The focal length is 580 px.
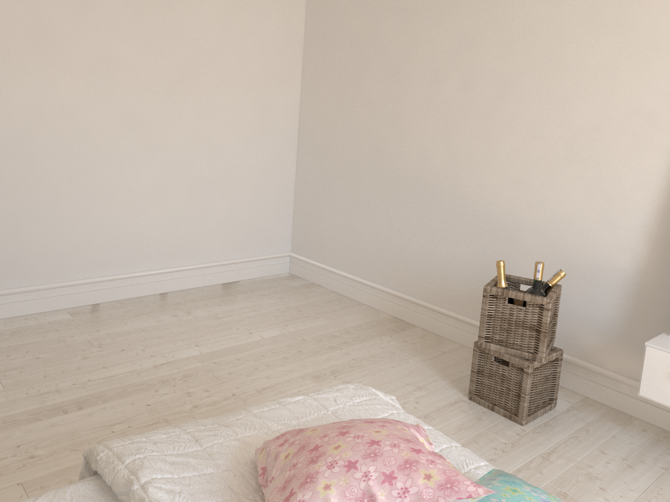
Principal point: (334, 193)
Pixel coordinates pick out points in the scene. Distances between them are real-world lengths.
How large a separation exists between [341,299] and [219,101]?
1.52 m

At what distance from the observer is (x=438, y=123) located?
10.7 ft

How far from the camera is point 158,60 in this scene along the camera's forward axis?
11.3 ft

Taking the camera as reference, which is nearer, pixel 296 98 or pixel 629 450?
pixel 629 450

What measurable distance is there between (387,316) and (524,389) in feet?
4.23

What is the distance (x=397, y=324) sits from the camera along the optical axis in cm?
342

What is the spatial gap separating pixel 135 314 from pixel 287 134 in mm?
1622

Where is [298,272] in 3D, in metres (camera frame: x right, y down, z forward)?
(-0.27, 0.59, 4.26)

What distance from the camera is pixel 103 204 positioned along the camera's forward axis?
11.0ft

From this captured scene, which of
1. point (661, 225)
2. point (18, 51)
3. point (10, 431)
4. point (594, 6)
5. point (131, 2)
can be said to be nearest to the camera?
point (10, 431)

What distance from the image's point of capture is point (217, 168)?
383 cm

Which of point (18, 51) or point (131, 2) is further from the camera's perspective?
point (131, 2)

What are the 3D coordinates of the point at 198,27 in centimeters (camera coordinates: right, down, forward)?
(-85, -103, 359)

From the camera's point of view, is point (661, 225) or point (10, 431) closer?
point (10, 431)

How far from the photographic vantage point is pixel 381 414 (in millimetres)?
1377

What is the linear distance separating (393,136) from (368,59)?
55cm

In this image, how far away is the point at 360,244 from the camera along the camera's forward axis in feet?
12.4

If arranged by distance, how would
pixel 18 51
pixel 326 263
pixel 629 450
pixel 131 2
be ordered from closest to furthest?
pixel 629 450, pixel 18 51, pixel 131 2, pixel 326 263

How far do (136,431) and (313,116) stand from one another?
2.49m

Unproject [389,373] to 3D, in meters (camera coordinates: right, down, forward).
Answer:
(0.26, 0.86, 2.76)

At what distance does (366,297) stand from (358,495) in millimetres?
2858

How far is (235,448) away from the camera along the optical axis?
3.89 feet

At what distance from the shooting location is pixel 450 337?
3.23 metres
